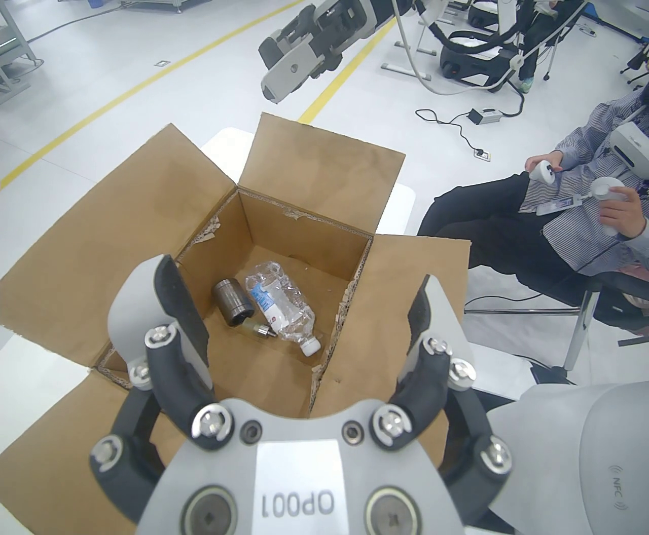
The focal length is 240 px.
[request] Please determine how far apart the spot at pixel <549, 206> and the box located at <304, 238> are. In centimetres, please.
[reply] Around 78.7 cm
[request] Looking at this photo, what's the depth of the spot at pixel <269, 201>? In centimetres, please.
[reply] Around 38.2 cm
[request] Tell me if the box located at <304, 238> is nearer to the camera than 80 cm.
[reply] Yep
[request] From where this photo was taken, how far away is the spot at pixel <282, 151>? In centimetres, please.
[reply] Around 36.8 cm
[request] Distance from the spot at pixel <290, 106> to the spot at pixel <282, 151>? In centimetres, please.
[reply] Around 200.6 cm
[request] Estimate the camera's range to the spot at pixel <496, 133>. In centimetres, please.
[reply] Around 201.2 cm
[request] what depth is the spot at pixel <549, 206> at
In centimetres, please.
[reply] Around 68.5 cm
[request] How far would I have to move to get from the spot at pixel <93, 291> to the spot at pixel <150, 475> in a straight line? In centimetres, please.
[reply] Around 27.5 cm
